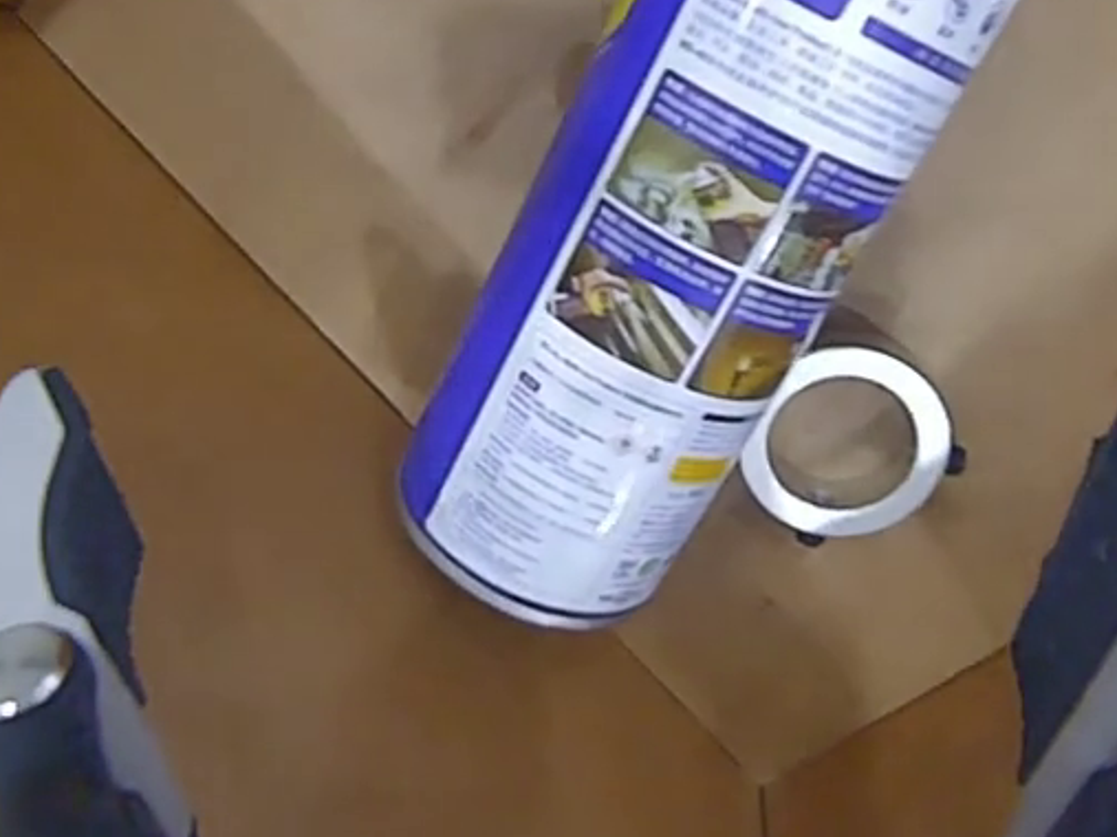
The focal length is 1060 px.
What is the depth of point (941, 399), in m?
0.247
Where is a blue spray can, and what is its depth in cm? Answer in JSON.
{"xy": [739, 161], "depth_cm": 17.8}
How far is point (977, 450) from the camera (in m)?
0.263
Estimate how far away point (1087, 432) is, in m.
0.258
